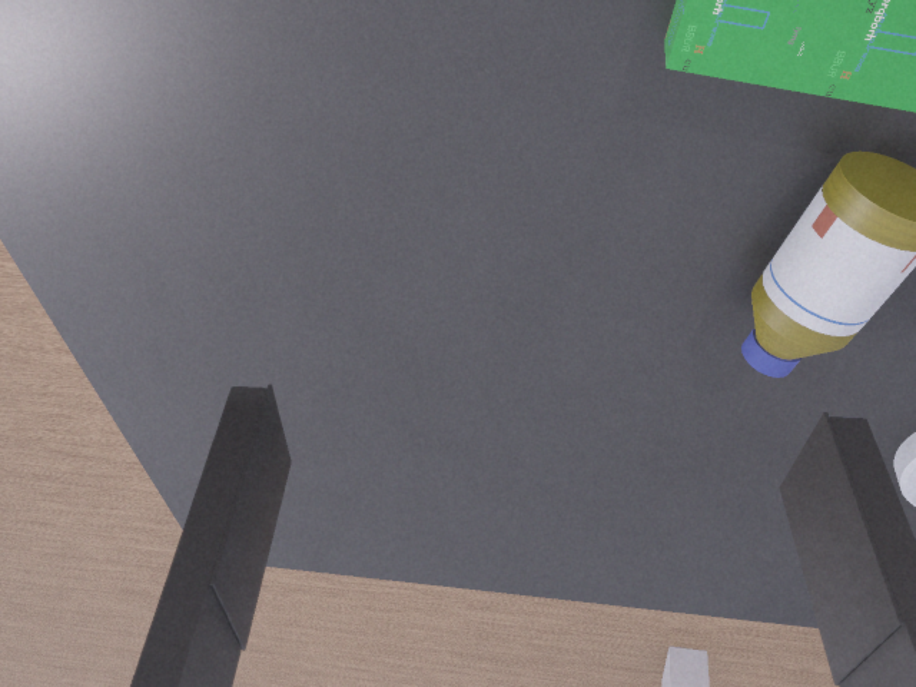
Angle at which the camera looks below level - 45 degrees
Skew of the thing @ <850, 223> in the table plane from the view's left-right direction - 77 degrees
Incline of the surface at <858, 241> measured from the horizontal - 29 degrees
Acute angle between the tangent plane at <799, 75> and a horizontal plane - 0 degrees
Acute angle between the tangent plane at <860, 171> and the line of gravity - 0 degrees
